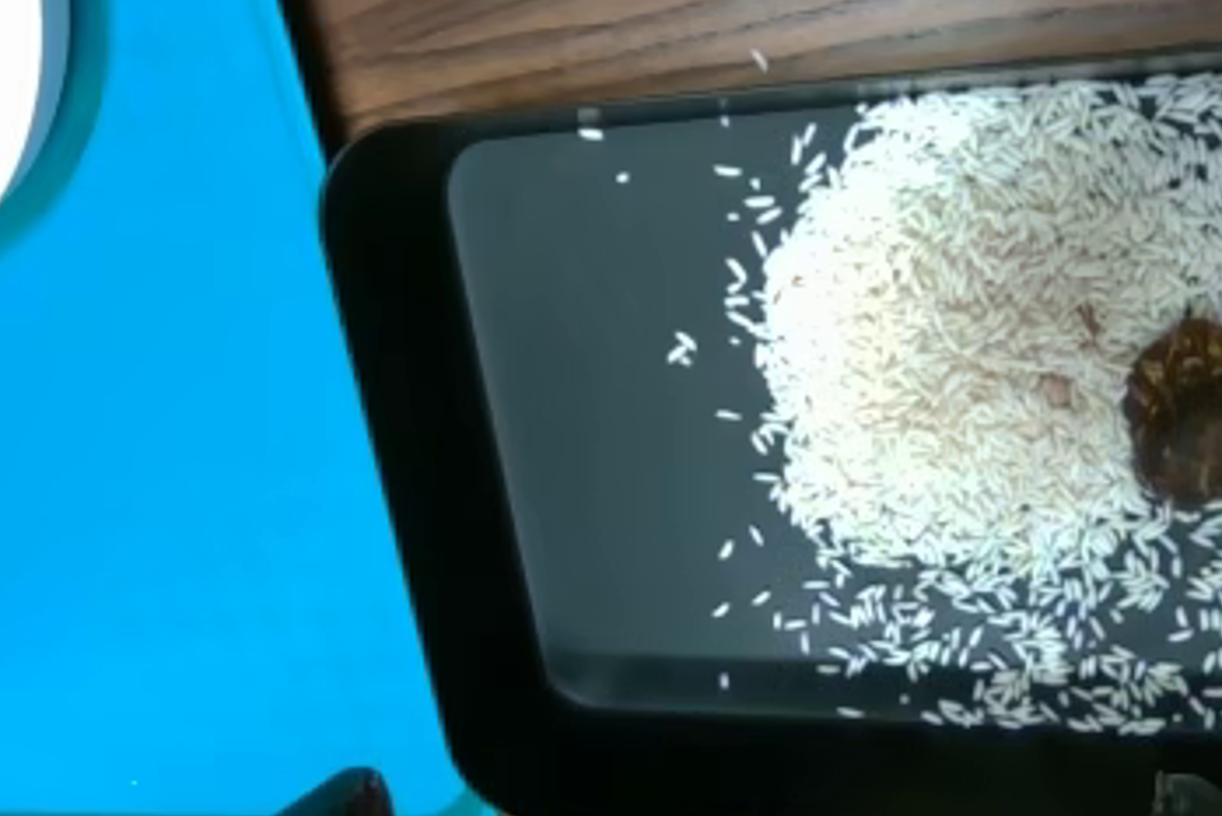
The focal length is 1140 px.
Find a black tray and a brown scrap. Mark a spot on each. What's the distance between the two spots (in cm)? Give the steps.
Black tray: at (411, 495), depth ≈ 28.5 cm
Brown scrap: at (1199, 404), depth ≈ 24.5 cm
Difference across the image ≈ 18.4 cm
Depth difference = 28.5 - 24.5 = 4.0 cm
Straight-line distance = sqrt(difference across the image^2 + depth difference^2) = sqrt(18.4^2 + 4.0^2) = 18.8 cm
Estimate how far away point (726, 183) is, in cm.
26.7
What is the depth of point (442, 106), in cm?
27.9
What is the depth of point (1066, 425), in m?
0.268
